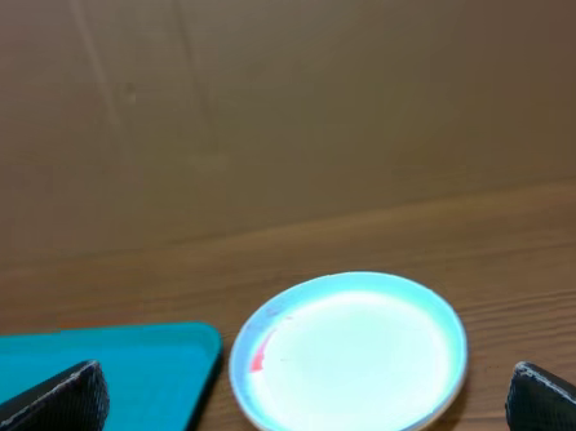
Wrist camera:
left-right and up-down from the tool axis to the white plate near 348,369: Right 3.3 centimeters / down 16.8 centimeters
